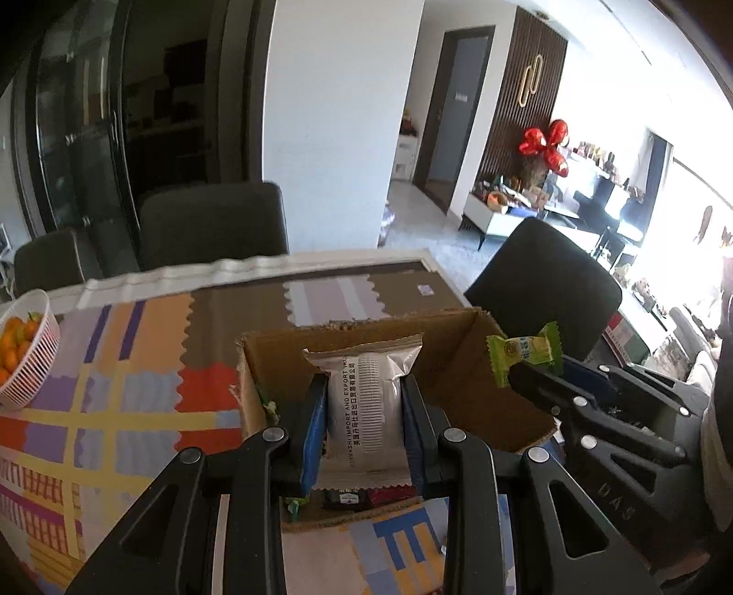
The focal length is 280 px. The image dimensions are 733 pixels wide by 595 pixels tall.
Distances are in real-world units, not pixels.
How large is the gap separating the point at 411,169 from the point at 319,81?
8.584ft

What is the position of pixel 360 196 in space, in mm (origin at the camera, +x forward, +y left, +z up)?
(1270, 12, 553)

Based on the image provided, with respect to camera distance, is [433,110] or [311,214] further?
[433,110]

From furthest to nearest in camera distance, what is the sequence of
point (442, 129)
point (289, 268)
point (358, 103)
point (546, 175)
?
point (442, 129) > point (546, 175) > point (358, 103) > point (289, 268)

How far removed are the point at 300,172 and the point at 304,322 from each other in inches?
36.97

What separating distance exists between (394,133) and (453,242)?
1384 millimetres

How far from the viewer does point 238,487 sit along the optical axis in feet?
0.18

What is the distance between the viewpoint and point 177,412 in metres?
0.28

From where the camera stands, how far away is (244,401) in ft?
0.55

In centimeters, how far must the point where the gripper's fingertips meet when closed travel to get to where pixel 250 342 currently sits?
11.7

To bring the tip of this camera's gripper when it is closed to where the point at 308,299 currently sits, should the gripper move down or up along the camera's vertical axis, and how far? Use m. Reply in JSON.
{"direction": "up", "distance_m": 0.055}

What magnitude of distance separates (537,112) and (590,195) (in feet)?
5.09

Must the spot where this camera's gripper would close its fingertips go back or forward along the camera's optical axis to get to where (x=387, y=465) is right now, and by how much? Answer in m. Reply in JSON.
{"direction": "back", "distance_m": 0.032}

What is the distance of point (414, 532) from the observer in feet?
0.75

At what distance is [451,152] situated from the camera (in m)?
2.84

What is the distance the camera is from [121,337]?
13.24 inches

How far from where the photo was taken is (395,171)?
3.19 meters

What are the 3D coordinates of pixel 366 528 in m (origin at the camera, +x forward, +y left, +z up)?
(0.229, -0.003, -0.225)

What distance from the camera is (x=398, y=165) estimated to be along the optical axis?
3.13 m

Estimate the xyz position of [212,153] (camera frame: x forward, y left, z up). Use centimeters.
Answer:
(111.6, 76.3, 80.5)

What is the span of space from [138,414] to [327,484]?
1.082 ft

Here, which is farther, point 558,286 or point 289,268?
point 558,286

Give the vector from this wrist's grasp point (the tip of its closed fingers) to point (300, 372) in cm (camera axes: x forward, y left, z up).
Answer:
(12.0, 5.7, -2.1)

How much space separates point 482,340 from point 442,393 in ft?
0.36

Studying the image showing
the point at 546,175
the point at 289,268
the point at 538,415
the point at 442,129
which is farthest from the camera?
the point at 442,129

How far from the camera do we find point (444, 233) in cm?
237.0
